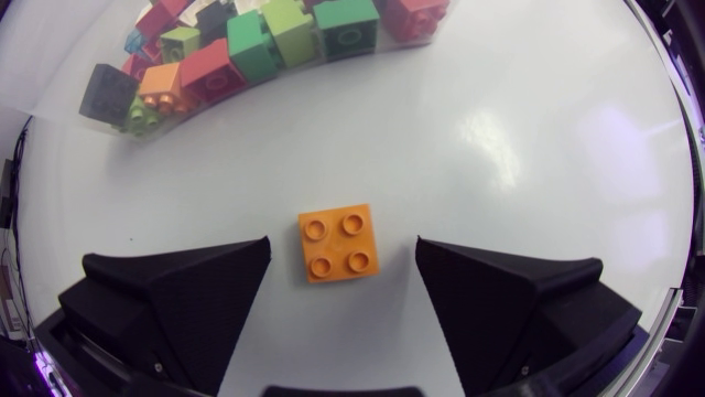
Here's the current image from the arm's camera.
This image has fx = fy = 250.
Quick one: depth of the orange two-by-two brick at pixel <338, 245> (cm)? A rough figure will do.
about 10 centimetres
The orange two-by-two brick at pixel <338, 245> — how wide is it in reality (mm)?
about 31 millimetres
